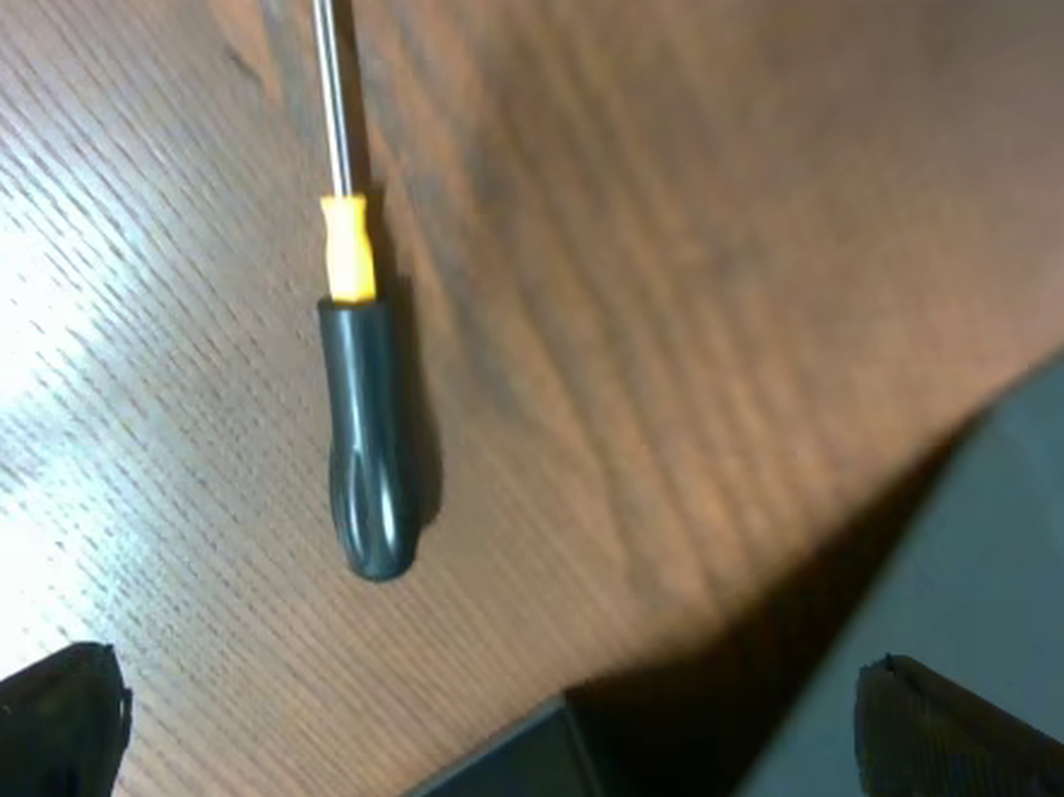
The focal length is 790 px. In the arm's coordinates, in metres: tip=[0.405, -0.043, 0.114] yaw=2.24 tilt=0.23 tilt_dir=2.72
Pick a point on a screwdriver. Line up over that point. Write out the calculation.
Screwdriver: at (374, 497)
Spot straight below the gripper: (406, 407)
Offset right in the picture ≈ -0.009 m
Offset up in the picture ≈ -0.021 m
Picture right, in the arm's axes = (cos(yaw), sin(yaw)) = (cos(2.24), sin(2.24)) = (-0.620, 0.784)
Picture up, in the arm's axes = (-sin(yaw), cos(yaw)) = (-0.784, -0.620)
Move = offset right × picture right + offset up × picture up = -0.009 × (-0.620, 0.784) + (-0.021) × (-0.784, -0.620) = (0.022, 0.006) m
Goal = tip + move = (0.405, -0.043) + (0.022, 0.006) = (0.427, -0.037) m
Length of the move = √(0.022² + 0.006²) = 0.023 m
Lined up before moving (within 0.02 m)? 0.023 ≥ 0.02, so no
